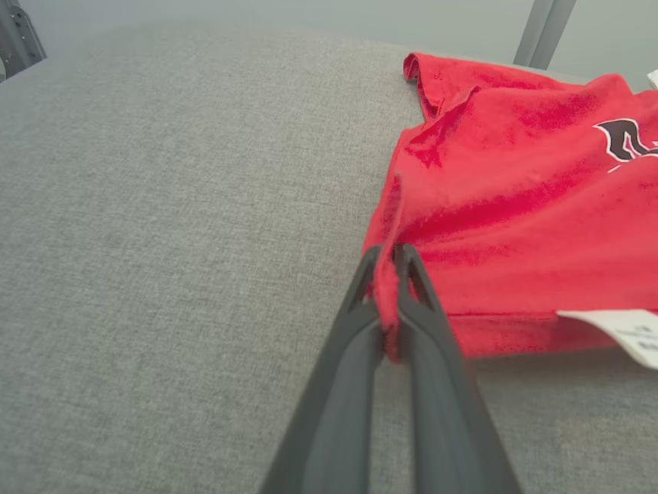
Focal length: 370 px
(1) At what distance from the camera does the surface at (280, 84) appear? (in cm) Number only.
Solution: 27.8
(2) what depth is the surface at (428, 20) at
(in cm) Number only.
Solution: 61.5
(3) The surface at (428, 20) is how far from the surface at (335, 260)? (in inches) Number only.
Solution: 24.5
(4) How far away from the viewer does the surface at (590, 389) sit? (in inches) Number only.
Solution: 5.3
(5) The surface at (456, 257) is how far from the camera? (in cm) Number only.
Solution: 15.2
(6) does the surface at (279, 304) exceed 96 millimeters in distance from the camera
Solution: yes
